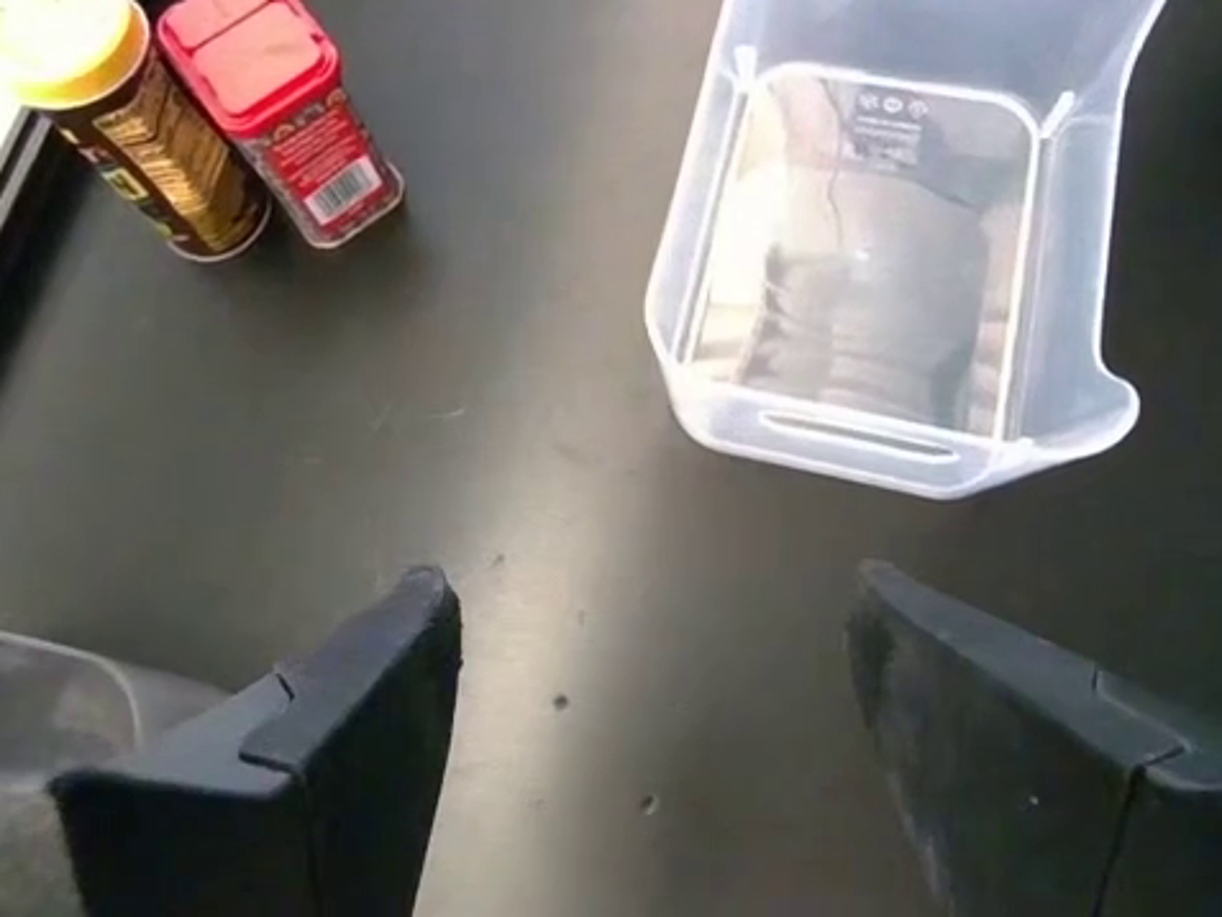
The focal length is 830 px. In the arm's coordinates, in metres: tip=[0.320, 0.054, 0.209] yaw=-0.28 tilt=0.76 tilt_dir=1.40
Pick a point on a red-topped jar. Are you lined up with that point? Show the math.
Red-topped jar: at (249, 49)
Going straight down, the gripper lands at: (668, 740)
Error right in the image ≈ -0.132 m
Error up in the image ≈ 0.220 m
Image right, in the arm's axes = (cos(yaw), sin(yaw)) = (cos(-0.28), sin(-0.28)) = (0.961, -0.276)
Image up, in the arm's axes = (-sin(yaw), cos(yaw)) = (0.276, 0.961)
Move = error right · image right + error up · image up = -0.132 · (0.961, -0.276) + 0.220 · (0.276, 0.961) = (-0.066, 0.248) m
Target = tip + move = (0.320, 0.054) + (-0.066, 0.248) = (0.254, 0.302) m
Distance to move = √((-0.066)² + 0.248²) = 0.257 m
Lined up (within 0.02 m)? 0.257 ≥ 0.02, so no
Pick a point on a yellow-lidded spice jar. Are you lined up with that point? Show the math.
Yellow-lidded spice jar: at (85, 70)
Going straight down, the gripper lands at: (668, 740)
Error right in the image ≈ -0.172 m
Error up in the image ≈ 0.193 m
Image right, in the arm's axes = (cos(yaw), sin(yaw)) = (cos(-0.28), sin(-0.28)) = (0.961, -0.276)
Image up, in the arm's axes = (-sin(yaw), cos(yaw)) = (0.276, 0.961)
Move = error right · image right + error up · image up = -0.172 · (0.961, -0.276) + 0.193 · (0.276, 0.961) = (-0.112, 0.233) m
Target = tip + move = (0.320, 0.054) + (-0.112, 0.233) = (0.208, 0.287) m
Distance to move = √((-0.112)² + 0.233²) = 0.259 m
Lined up (within 0.02 m)? 0.259 ≥ 0.02, so no
